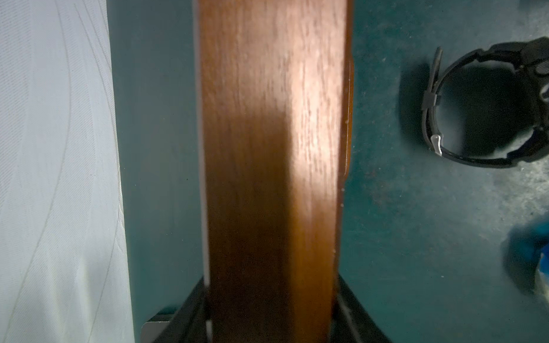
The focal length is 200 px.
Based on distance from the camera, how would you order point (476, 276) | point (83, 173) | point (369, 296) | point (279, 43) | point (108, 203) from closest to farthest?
point (279, 43), point (476, 276), point (369, 296), point (83, 173), point (108, 203)

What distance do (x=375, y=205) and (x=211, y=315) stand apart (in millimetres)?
166

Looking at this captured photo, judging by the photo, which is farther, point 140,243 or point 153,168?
point 140,243

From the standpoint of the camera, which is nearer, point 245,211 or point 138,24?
point 245,211

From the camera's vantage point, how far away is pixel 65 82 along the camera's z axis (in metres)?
0.310

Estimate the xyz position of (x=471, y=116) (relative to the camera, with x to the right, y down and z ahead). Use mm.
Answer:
(147, -39, 151)

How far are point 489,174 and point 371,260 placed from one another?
0.112m

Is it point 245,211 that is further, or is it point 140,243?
point 140,243

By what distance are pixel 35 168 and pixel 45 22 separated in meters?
0.212

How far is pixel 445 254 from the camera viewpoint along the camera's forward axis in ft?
0.561

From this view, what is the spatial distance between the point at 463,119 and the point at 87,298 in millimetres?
566

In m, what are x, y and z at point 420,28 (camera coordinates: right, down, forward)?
(0.115, -0.105, 0.155)

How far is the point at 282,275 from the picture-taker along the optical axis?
0.067 m

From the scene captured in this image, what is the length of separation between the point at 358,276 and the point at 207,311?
18.0cm

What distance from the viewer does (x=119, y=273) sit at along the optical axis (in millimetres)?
390

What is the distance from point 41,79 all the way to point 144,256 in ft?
1.028

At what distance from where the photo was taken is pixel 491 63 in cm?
14.2

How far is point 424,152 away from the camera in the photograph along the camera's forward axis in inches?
6.56

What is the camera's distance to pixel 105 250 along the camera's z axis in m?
0.368

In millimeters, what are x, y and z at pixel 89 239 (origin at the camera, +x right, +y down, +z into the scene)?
(-328, 113, 348)

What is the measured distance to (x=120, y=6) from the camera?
303 millimetres

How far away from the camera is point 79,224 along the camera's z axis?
0.334m

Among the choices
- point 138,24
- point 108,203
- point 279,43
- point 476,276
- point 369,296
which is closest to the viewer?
point 279,43
